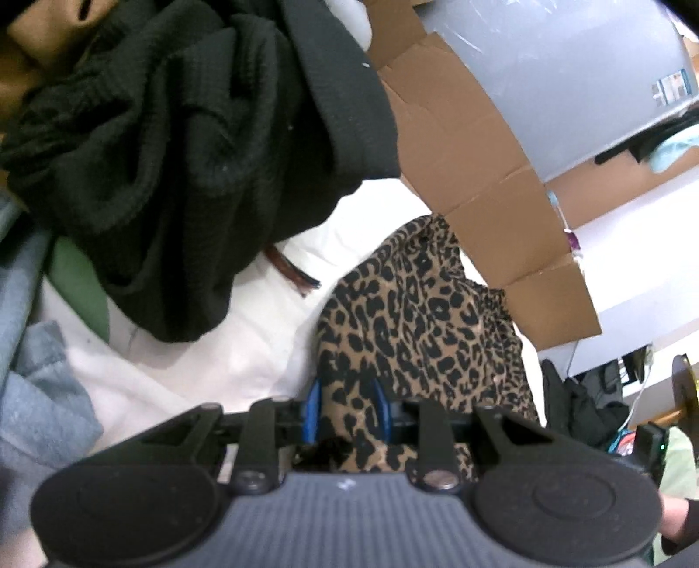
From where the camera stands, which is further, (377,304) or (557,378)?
(557,378)

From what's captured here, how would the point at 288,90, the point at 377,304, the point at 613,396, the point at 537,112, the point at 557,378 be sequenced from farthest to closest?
1. the point at 613,396
2. the point at 557,378
3. the point at 537,112
4. the point at 377,304
5. the point at 288,90

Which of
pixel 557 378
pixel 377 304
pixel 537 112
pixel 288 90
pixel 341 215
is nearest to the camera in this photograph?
pixel 288 90

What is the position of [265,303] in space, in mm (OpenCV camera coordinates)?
(-54, 0, 197)

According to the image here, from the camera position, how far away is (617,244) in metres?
0.646

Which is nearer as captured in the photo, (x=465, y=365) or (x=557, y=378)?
(x=465, y=365)

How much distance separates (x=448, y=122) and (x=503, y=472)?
0.583 m

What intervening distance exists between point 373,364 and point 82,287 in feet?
0.622

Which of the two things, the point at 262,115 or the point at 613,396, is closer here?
the point at 262,115

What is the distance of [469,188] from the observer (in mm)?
552

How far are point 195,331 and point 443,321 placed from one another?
10.81 inches

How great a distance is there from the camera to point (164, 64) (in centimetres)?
5.5

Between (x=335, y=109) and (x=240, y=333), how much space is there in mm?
128

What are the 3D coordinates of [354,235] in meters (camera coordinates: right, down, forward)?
(0.004, -0.065, 0.305)

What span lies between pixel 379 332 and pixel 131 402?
18.6 cm

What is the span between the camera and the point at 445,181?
55.9 cm

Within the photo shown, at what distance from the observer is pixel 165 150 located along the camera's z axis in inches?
2.54

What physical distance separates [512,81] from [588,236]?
572 millimetres

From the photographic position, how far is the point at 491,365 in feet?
1.304

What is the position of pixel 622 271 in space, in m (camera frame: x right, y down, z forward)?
(0.696, -0.080, 0.594)

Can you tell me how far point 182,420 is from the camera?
78mm

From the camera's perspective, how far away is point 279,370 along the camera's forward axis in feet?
0.611

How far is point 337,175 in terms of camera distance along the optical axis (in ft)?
0.369
